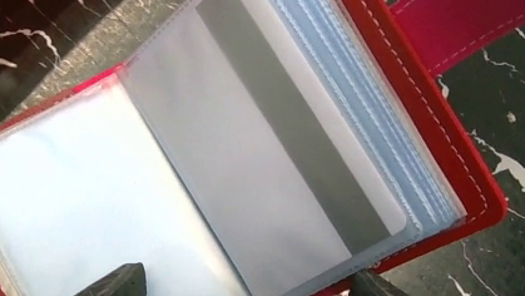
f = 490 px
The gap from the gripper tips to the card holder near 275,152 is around 4 cm.
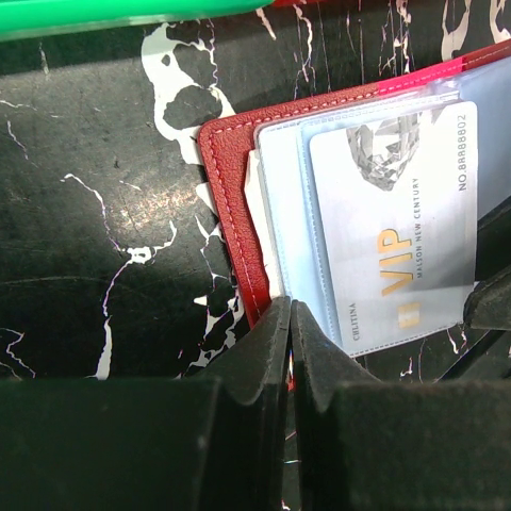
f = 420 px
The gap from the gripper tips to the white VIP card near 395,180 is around 6 cm.
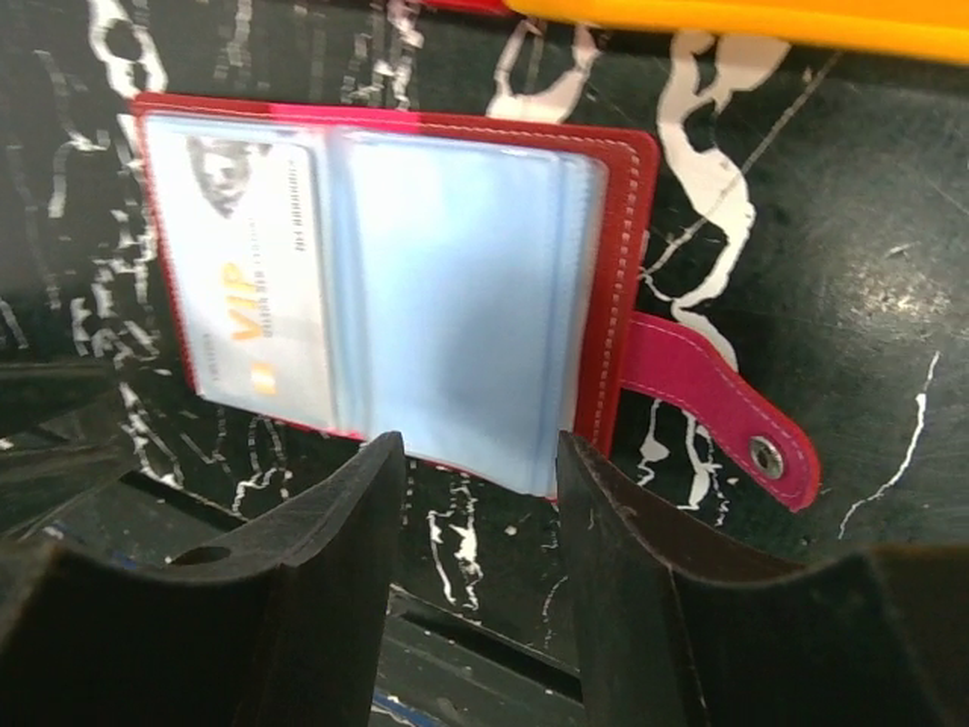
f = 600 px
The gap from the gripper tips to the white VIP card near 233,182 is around 10 cm.
